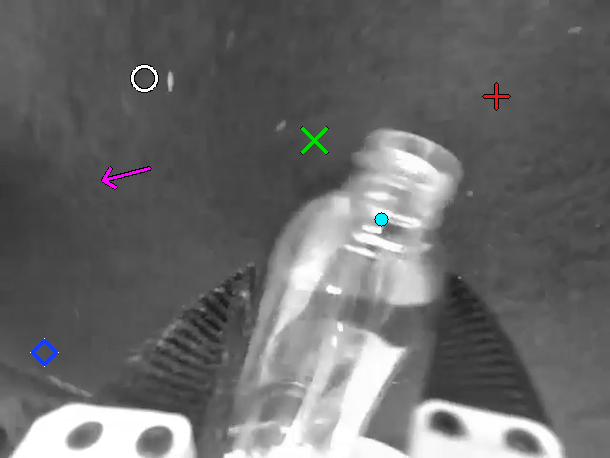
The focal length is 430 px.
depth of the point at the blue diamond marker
0.166 meters

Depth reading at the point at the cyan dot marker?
0.114 meters

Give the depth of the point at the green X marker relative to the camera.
0.112 meters

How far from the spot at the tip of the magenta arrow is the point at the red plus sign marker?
0.105 meters

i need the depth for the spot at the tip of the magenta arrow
0.122 meters

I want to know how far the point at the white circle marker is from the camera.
0.105 meters

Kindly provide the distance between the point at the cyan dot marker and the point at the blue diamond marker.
0.139 meters

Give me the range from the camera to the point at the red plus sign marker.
0.104 meters

